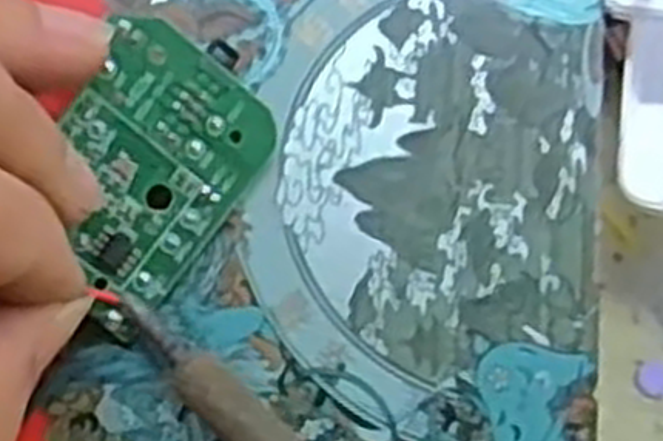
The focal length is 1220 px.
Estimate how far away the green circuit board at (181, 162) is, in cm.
18.7
